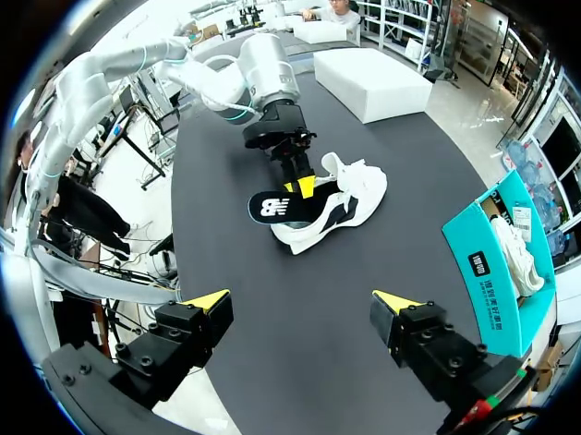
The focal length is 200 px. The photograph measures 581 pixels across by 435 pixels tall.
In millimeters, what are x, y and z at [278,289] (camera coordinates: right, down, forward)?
(-27, 156, 401)

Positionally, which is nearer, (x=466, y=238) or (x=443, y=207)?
(x=466, y=238)

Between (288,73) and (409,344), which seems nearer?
(409,344)

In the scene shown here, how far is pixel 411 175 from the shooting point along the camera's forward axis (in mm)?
451

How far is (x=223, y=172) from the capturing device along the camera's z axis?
0.560 metres

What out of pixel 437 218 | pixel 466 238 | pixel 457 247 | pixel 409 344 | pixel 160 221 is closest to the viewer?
pixel 409 344

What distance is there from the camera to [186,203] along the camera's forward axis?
1.780ft

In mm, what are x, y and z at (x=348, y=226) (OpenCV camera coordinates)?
(132, 21, 428)

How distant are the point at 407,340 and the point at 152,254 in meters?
1.111

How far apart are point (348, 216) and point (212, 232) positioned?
13.47 inches

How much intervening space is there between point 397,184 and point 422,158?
0.150 metres

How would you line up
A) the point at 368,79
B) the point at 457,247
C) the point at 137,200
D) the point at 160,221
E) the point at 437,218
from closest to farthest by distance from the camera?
the point at 457,247, the point at 437,218, the point at 368,79, the point at 160,221, the point at 137,200

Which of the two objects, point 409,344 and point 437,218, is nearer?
point 409,344

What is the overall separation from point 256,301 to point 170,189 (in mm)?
1742

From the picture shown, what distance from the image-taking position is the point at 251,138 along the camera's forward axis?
0.952 feet

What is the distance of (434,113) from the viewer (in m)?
1.590

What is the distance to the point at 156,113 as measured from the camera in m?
1.522

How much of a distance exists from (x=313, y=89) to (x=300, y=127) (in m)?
0.539

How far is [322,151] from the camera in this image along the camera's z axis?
0.526 metres

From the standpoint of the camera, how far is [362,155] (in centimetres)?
50.0

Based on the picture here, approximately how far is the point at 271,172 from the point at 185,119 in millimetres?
644

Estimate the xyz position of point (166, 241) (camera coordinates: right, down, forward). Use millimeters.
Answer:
(-649, 119, 861)

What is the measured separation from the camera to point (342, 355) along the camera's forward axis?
1.050 feet
